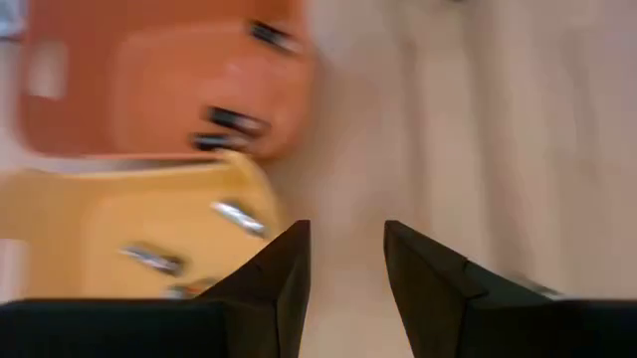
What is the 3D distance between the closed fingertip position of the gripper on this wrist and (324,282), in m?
0.14

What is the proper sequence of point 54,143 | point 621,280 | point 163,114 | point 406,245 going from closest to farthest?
point 406,245 → point 621,280 → point 54,143 → point 163,114

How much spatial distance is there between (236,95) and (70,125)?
0.13 m

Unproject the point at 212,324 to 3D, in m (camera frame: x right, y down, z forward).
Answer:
(-0.012, 0.016, 0.035)

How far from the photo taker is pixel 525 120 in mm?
232

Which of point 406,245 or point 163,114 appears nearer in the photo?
point 406,245

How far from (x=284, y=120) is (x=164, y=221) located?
0.427 feet

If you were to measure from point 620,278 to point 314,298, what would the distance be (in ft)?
0.68

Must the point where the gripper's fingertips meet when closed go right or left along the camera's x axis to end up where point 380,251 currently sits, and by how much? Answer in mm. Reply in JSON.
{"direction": "right", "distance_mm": 34}

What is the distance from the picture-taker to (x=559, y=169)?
8.82 inches

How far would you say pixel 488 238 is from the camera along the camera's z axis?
227 millimetres

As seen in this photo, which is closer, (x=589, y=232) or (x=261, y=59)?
(x=589, y=232)

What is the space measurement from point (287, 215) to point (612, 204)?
227mm

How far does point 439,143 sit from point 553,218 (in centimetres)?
9.3

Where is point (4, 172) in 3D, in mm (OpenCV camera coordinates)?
(-209, -7, 211)

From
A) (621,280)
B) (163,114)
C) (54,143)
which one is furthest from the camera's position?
(163,114)

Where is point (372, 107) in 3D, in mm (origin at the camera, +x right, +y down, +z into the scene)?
(40, -59, 252)

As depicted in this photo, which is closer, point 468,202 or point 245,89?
point 468,202

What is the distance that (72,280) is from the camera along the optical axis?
0.27 metres

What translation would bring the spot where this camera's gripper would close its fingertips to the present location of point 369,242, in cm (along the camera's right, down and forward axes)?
(2.6, 2.5, 13.1)

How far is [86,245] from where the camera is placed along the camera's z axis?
0.27 meters

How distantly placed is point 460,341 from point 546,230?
0.676ft

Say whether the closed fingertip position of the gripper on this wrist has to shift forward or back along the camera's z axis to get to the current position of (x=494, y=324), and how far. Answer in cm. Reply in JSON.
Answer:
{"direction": "back", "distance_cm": 5.9}

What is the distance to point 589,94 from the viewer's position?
0.23 metres

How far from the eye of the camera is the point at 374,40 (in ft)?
0.85

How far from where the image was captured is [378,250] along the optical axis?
23.9 cm

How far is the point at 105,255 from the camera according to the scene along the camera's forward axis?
27.3 centimetres
